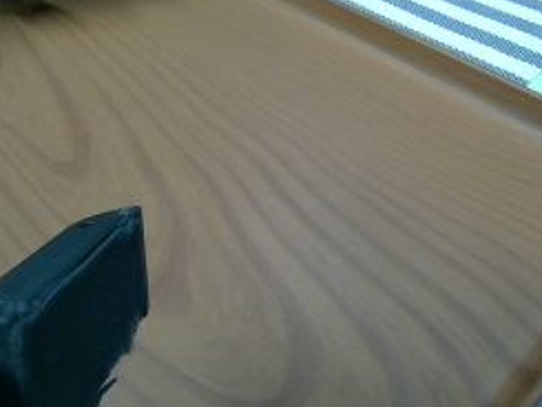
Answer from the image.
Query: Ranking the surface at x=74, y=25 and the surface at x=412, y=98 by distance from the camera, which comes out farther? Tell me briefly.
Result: The surface at x=74, y=25 lies farther out.
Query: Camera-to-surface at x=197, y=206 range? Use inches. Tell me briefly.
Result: 6.9 inches, roughly.
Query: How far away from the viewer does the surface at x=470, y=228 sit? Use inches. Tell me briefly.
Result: 6.1 inches, roughly.
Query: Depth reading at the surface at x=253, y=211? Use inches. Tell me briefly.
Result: Around 6.7 inches.
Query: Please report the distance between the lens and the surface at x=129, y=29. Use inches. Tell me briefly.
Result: The camera is 10.3 inches from the surface at x=129, y=29.
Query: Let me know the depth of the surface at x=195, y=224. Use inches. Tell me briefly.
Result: I'd estimate 6.7 inches.
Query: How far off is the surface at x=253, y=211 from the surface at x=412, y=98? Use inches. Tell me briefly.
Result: It comes to 3.4 inches.
